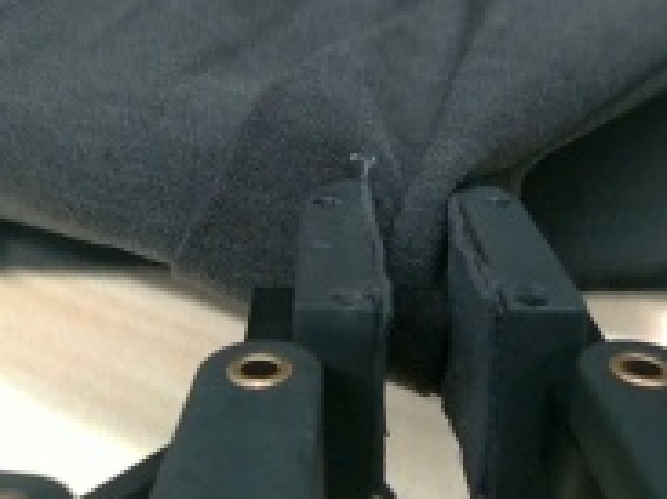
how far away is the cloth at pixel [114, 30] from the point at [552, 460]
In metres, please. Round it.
0.14
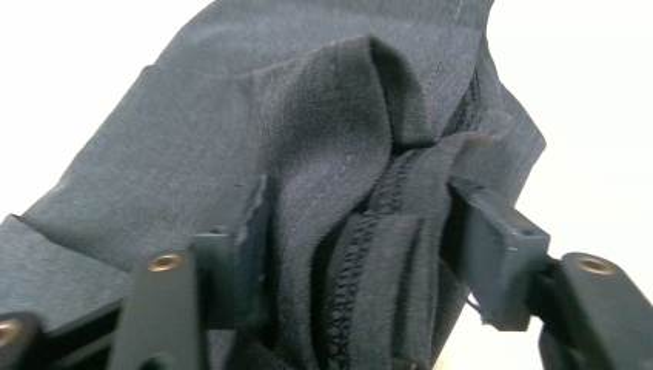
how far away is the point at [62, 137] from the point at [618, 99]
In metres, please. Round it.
0.31
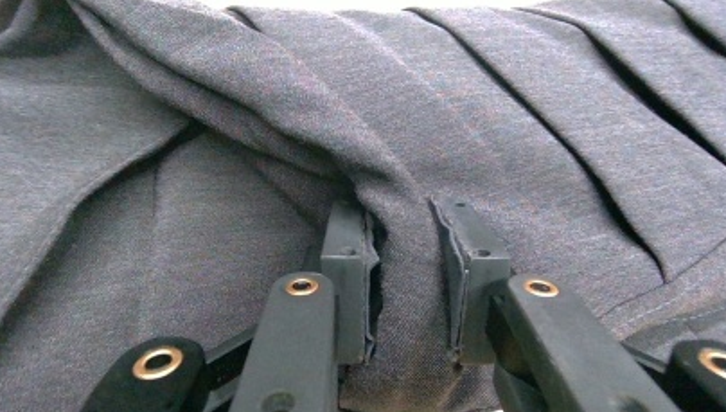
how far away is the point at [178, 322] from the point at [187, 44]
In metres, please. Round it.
0.07
